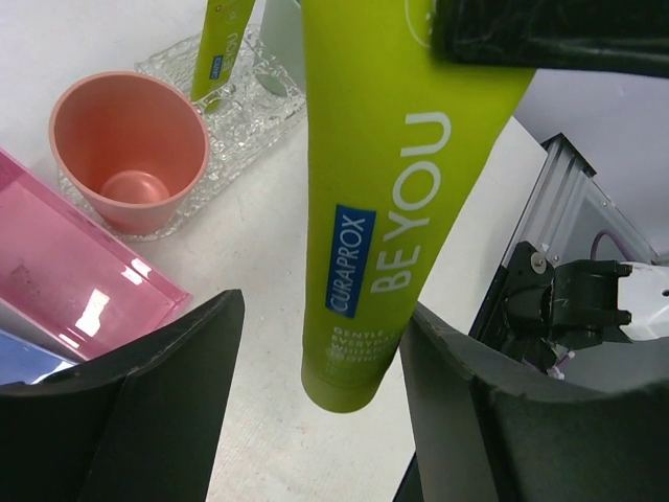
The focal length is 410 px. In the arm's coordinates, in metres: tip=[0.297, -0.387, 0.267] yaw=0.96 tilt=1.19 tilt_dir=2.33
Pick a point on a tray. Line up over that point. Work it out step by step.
Tray: at (251, 114)
Spot straight below the gripper: (318, 302)
Error right in the picture ≈ 0.021 m (measured parallel to the ground, though from here the point appears left of the landing spot)
Error up in the picture ≈ 0.226 m
Picture right, in the arm's axes = (cos(yaw), sin(yaw)) = (cos(0.96), sin(0.96)) = (0.574, 0.819)
Picture up, in the arm's axes = (-sin(yaw), cos(yaw)) = (-0.819, 0.574)
Move = error right × picture right + error up × picture up = 0.021 × (0.574, 0.819) + 0.226 × (-0.819, 0.574) = (-0.173, 0.147) m
Goal = tip + move = (0.297, -0.387) + (-0.173, 0.147) = (0.124, -0.240) m
Length of the move = √((-0.173)² + 0.147²) = 0.227 m
Lined up to begin with (within 0.02 m)? 0.227 ≥ 0.02, so no
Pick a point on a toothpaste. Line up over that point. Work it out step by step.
Toothpaste: at (387, 209)
Spot straight below the gripper: (318, 302)
Error right in the picture ≈ -0.017 m (measured parallel to the ground, though from here the point appears right of the landing spot)
Error up in the picture ≈ 0.009 m
Picture right, in the arm's axes = (cos(yaw), sin(yaw)) = (cos(0.96), sin(0.96)) = (0.574, 0.819)
Picture up, in the arm's axes = (-sin(yaw), cos(yaw)) = (-0.819, 0.574)
Move = error right × picture right + error up × picture up = -0.017 × (0.574, 0.819) + 0.009 × (-0.819, 0.574) = (-0.017, -0.009) m
Goal = tip + move = (0.297, -0.387) + (-0.017, -0.009) = (0.280, -0.396) m
Length of the move = √((-0.017)² + (-0.009)²) = 0.019 m
Lined up to begin with (within 0.02 m)? 0.019 < 0.02, so yes
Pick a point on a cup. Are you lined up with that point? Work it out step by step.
Cup: at (130, 146)
Spot straight below the gripper: (318, 302)
Error right in the picture ≈ -0.082 m
Error up in the picture ≈ 0.144 m
Picture right, in the arm's axes = (cos(yaw), sin(yaw)) = (cos(0.96), sin(0.96)) = (0.574, 0.819)
Picture up, in the arm's axes = (-sin(yaw), cos(yaw)) = (-0.819, 0.574)
Move = error right × picture right + error up × picture up = -0.082 × (0.574, 0.819) + 0.144 × (-0.819, 0.574) = (-0.165, 0.015) m
Goal = tip + move = (0.297, -0.387) + (-0.165, 0.015) = (0.132, -0.372) m
Length of the move = √((-0.165)² + 0.015²) = 0.166 m
Lined up (within 0.02 m)? 0.166 ≥ 0.02, so no
